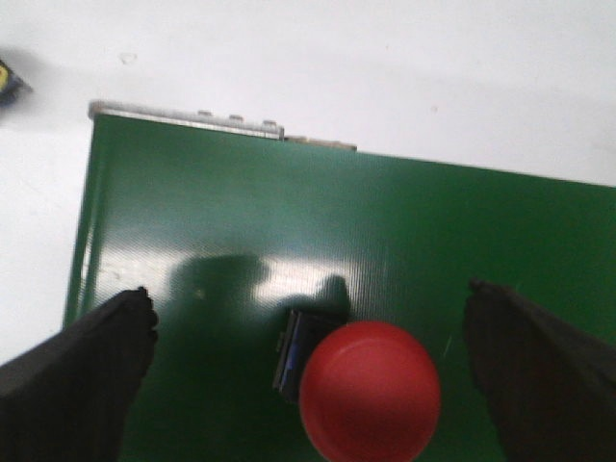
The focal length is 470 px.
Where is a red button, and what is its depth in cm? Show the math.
Pixel: (369, 390)
Edge pixels: (300, 391), (439, 391)
Apparent size = 439 − 300 = 139 px
Real size ≈ 3.8 cm
Depth = focal length × real size ÷ apparent size = 470 × 3.8 ÷ 139 = 12.8 cm
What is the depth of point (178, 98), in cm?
26.6
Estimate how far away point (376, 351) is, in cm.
12.7
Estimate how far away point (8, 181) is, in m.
0.248
